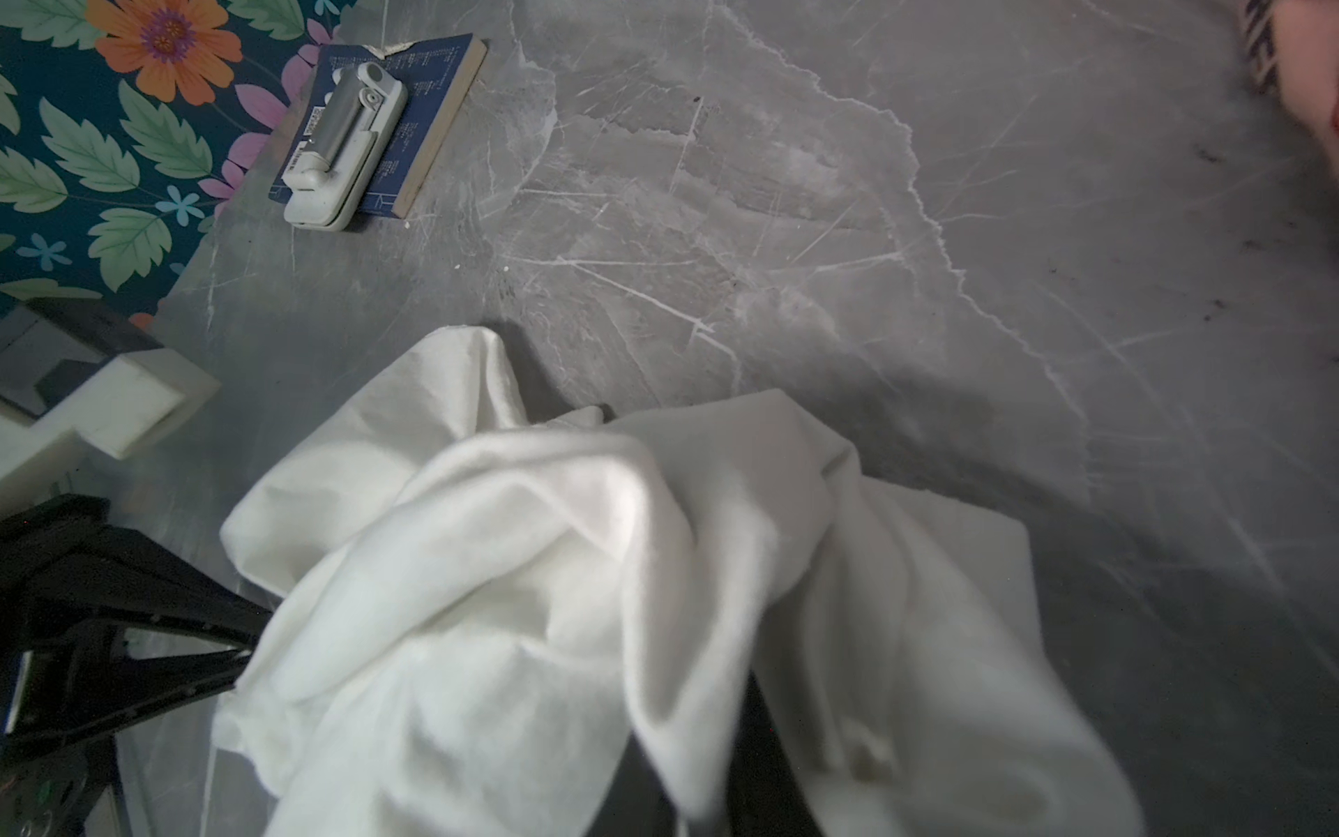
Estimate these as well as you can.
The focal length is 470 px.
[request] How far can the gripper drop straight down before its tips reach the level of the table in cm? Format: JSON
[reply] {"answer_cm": 5.8}
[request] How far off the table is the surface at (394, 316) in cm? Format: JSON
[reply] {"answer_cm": 0.0}
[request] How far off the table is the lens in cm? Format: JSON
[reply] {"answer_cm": 15.5}
